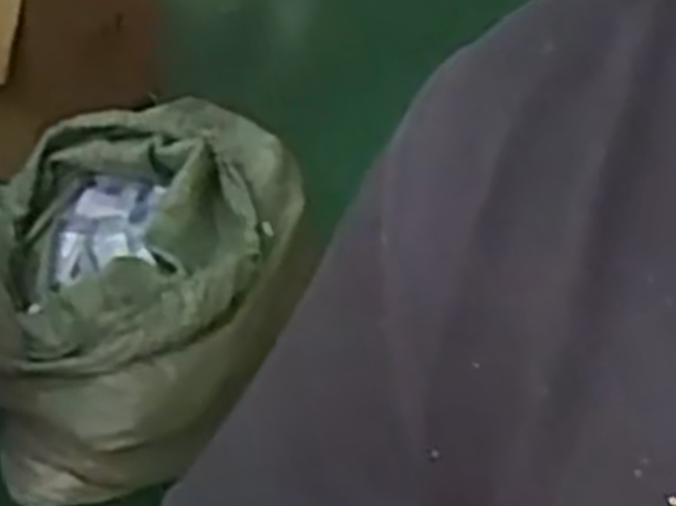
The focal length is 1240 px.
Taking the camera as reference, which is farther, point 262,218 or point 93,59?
point 93,59

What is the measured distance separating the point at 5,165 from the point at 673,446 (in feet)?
6.319

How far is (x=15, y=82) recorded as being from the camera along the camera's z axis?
6.090ft

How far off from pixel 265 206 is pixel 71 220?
233mm

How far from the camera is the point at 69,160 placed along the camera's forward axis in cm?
151.6

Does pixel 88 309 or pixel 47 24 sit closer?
pixel 88 309

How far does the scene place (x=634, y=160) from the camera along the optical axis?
0.212 metres

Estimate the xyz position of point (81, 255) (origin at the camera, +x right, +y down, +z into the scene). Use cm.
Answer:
(-30.2, 0.2, 147.8)

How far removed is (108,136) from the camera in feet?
4.958

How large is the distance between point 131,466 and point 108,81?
0.711 metres

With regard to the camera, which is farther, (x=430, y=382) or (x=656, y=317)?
(x=430, y=382)

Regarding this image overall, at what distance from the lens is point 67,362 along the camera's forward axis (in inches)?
52.33

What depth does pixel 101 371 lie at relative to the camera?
51.69 inches

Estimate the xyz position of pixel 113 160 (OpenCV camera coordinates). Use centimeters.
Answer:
(-27.6, -11.5, 153.6)

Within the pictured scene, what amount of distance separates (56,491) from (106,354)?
35.8cm

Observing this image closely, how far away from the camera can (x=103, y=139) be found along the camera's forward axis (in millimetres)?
1508

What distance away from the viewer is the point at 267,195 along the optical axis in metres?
1.543

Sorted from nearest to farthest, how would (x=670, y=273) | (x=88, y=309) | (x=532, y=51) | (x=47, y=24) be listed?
(x=670, y=273) < (x=532, y=51) < (x=88, y=309) < (x=47, y=24)

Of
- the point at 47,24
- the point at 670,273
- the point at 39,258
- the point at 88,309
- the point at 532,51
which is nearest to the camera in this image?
the point at 670,273

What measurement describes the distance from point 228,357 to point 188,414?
0.247 feet

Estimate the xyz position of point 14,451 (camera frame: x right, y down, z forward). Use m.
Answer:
(-0.404, 0.248, 1.583)

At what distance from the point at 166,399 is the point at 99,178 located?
33.9cm

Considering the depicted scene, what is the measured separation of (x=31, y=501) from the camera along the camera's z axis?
5.205ft
